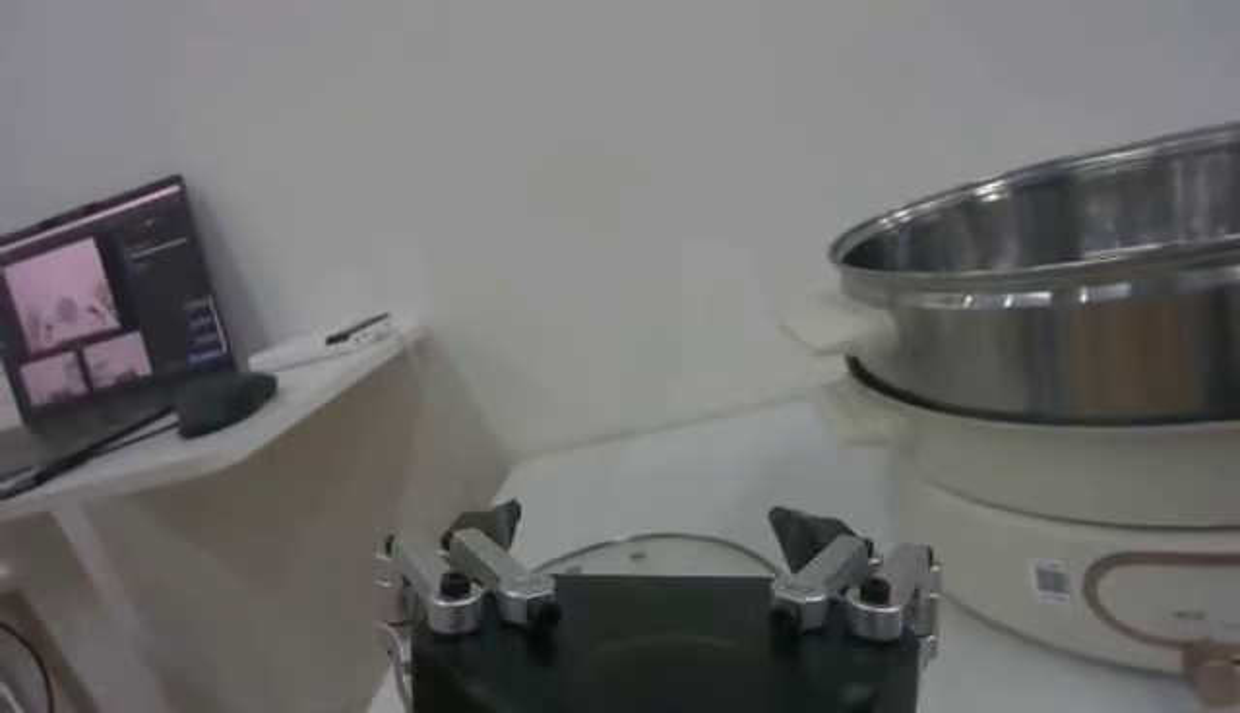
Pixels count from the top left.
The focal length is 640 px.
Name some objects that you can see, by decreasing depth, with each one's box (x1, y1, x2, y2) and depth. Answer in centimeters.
1. laptop: [0, 176, 234, 498], 82.4 cm
2. white power strip: [248, 318, 397, 372], 74.2 cm
3. black computer mouse: [174, 372, 277, 438], 54.3 cm
4. white electric cooker: [818, 378, 1240, 672], 29.9 cm
5. stainless steel steamer pot: [787, 124, 1240, 424], 26.1 cm

